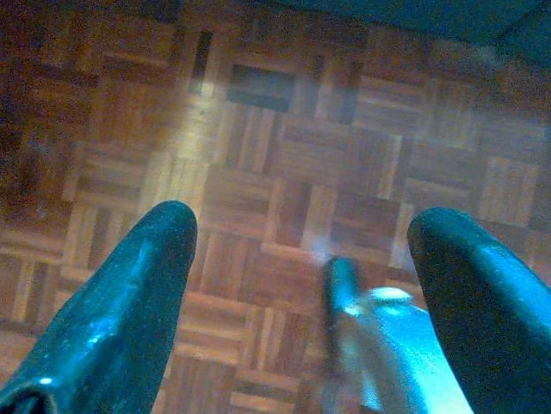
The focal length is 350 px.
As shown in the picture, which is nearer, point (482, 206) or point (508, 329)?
point (508, 329)

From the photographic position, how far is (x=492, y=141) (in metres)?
0.672

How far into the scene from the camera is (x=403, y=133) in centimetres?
67.6

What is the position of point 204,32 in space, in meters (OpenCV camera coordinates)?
(-0.143, -0.352, 0.688)

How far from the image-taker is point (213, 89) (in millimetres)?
687

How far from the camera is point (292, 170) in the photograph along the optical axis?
68.0cm

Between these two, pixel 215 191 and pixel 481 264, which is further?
pixel 215 191

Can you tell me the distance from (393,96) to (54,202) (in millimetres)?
706

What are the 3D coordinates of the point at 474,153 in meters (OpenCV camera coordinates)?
(0.391, -0.107, 0.673)

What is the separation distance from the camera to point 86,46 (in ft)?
2.297

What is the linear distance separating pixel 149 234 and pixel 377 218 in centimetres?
63.9

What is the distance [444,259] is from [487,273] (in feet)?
0.050

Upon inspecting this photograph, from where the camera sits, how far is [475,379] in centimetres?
7.0

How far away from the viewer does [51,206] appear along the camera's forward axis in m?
0.689

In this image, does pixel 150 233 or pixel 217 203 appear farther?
pixel 217 203

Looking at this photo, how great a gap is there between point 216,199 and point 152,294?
62.7 cm

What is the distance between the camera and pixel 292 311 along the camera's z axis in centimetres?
66.7

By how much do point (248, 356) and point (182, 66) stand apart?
1.930 feet

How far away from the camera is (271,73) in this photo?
68.2 cm

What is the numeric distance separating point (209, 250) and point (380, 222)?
34.0 cm

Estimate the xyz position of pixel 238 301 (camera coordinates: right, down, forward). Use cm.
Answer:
(-7.3, 18.3, 67.8)
